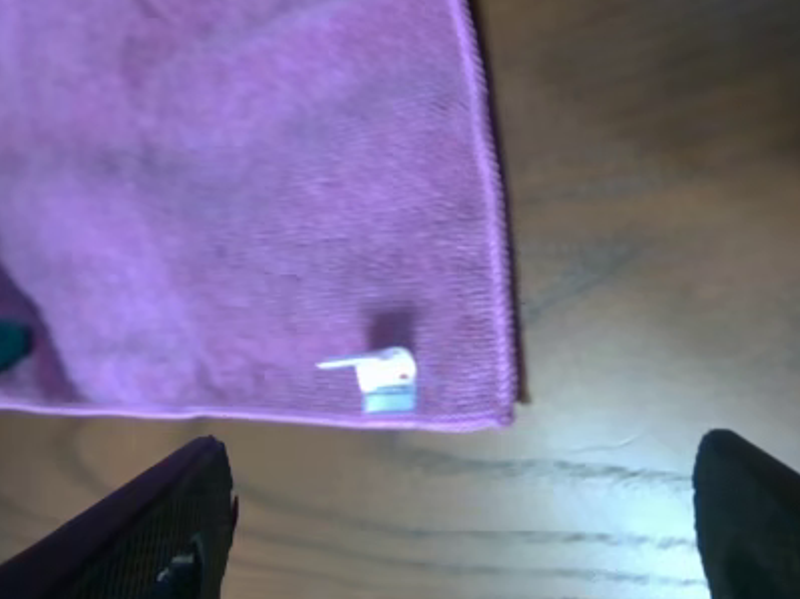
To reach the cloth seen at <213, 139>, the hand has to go left.
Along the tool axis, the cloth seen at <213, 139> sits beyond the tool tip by 0.17 m.
